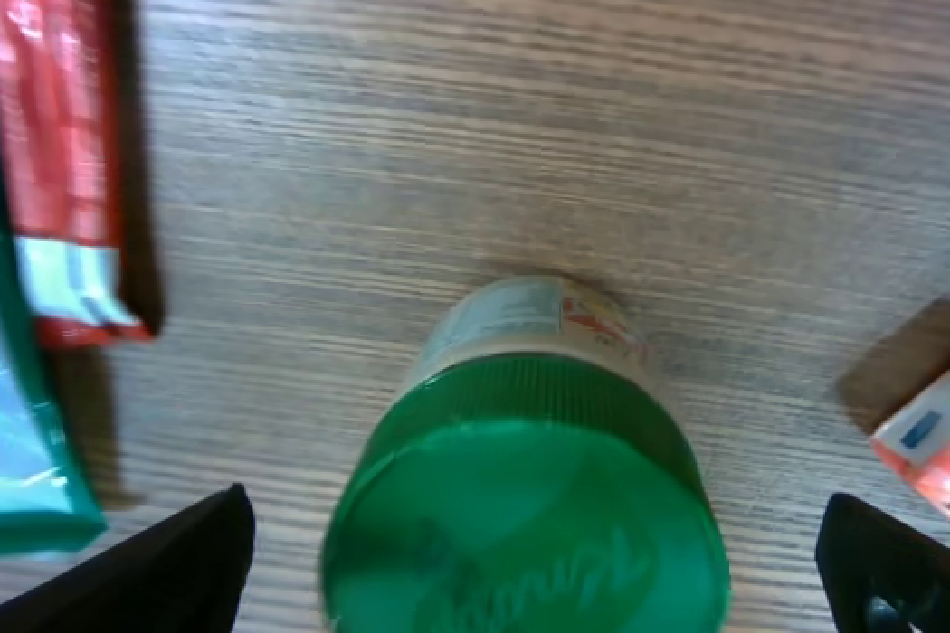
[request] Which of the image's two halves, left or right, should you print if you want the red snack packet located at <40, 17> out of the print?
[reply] Right.
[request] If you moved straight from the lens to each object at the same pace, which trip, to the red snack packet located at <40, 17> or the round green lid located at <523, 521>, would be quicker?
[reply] The round green lid.
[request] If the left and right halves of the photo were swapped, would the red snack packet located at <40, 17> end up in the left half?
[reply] No.
